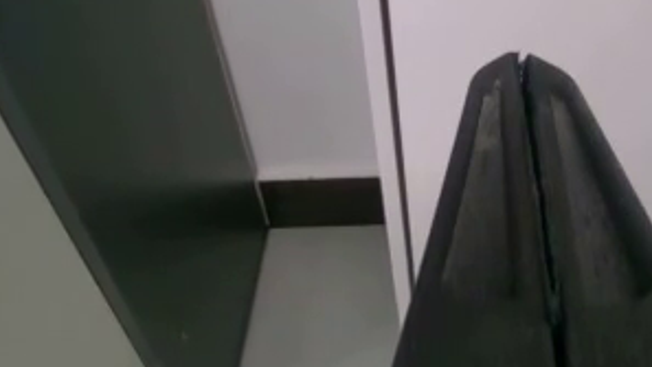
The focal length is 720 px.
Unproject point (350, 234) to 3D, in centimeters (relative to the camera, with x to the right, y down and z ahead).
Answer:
(2.6, 4.9, 73.2)

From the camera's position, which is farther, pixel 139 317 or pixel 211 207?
pixel 211 207

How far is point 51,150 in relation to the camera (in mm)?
366

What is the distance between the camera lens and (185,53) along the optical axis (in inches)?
20.74

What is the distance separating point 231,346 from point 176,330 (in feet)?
0.393

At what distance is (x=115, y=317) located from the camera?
1.485 ft

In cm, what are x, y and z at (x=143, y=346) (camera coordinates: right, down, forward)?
(-10.6, 9.6, 47.3)

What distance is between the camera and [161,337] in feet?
1.605

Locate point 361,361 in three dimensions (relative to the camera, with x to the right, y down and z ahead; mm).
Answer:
(32, 149, 630)

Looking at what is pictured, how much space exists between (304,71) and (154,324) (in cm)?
23.5

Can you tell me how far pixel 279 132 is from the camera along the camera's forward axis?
0.664m

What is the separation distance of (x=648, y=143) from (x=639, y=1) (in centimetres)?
8.2

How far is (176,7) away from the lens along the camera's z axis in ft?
1.677

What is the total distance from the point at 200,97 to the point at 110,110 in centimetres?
13.8

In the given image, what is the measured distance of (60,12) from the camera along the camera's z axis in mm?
369

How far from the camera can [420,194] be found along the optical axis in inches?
14.30

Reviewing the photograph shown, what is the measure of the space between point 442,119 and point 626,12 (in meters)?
0.095

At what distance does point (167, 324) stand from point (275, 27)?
234 millimetres

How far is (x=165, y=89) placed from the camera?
494 millimetres
